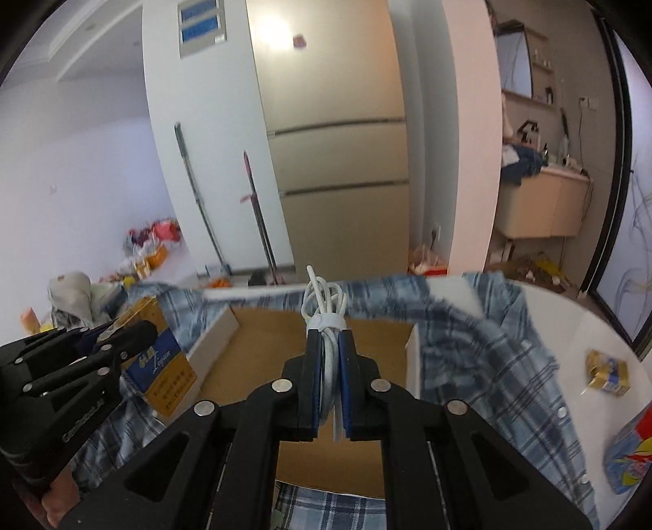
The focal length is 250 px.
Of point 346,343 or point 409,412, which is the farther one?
point 346,343

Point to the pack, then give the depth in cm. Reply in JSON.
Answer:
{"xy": [163, 367], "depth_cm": 15.2}

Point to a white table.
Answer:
(571,317)

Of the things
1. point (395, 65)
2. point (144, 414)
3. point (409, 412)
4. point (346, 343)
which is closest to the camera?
point (409, 412)

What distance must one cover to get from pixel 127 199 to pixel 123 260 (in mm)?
710

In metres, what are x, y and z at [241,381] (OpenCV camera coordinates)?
(-0.096, 0.125, 0.257)

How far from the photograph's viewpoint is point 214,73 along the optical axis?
1000mm

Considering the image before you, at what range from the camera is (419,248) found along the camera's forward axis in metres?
1.371

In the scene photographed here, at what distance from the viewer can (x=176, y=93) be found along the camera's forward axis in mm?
1042

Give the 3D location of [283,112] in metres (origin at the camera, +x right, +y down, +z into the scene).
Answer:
(-0.149, -0.572, 0.760)

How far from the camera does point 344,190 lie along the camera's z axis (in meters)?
0.921

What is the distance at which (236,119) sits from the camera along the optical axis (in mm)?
1183

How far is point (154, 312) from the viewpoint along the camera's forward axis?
0.150 meters

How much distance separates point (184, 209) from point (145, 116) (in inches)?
83.61

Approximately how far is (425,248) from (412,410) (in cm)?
139.2

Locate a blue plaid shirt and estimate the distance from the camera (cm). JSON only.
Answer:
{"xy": [489, 346], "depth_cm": 20.3}

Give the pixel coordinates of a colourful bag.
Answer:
[631, 449]

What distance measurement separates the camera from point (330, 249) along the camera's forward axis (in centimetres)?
107.1

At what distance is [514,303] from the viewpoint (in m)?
0.262

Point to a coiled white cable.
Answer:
(324,301)

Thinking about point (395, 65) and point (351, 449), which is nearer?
point (351, 449)

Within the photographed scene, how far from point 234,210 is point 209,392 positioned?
1450 millimetres
